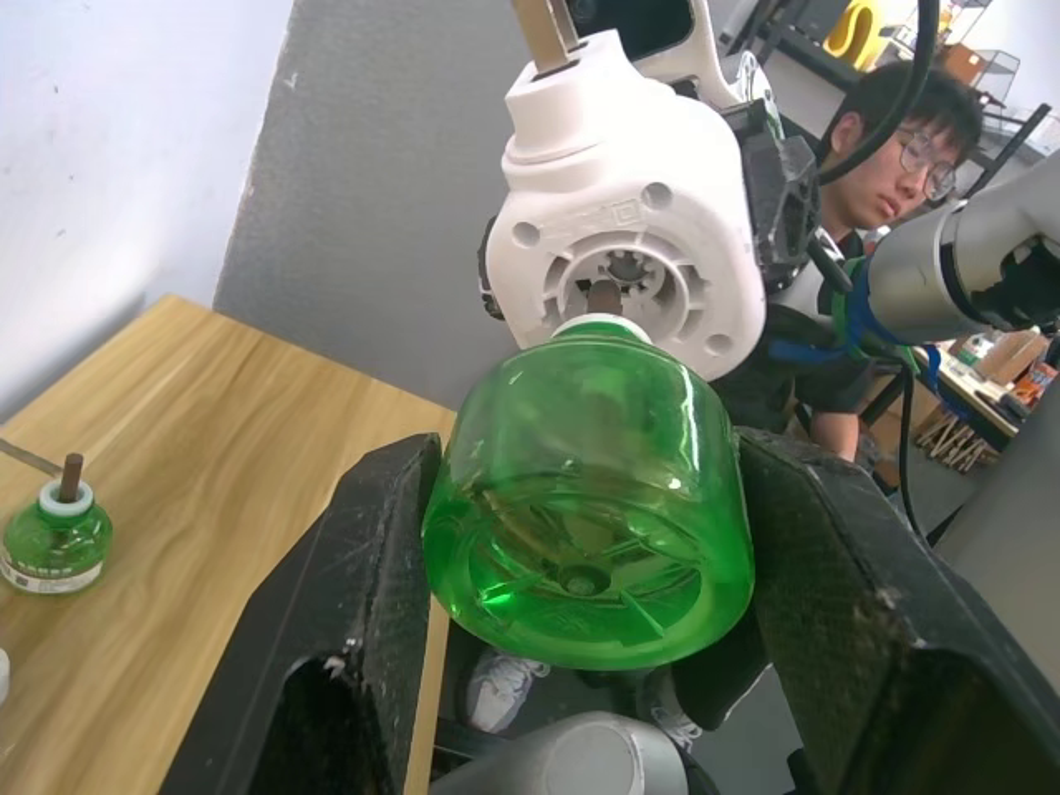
Printed on a clear overhead transparency and flipped over, which side of the brown wick would the translucent green liquid bottle located at [587, 542] show up on, right or left?
A) right
B) left
B
If the image were flipped horizontally, which would be further left, the translucent green liquid bottle located at [587, 542] or the brown wick?
A) the brown wick
B) the translucent green liquid bottle
B
Would the brown wick take up more of the picture if it were relocated to the translucent green liquid bottle located at [587, 542]'s position?
A) yes
B) no
A
